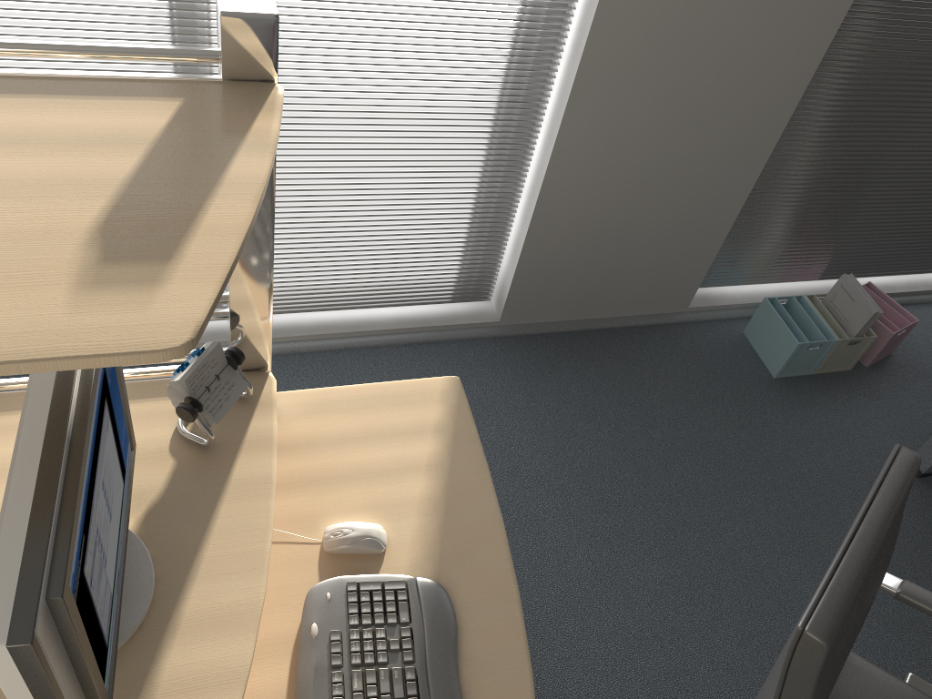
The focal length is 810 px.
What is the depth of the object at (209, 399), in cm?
135.3
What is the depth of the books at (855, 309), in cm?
312.8
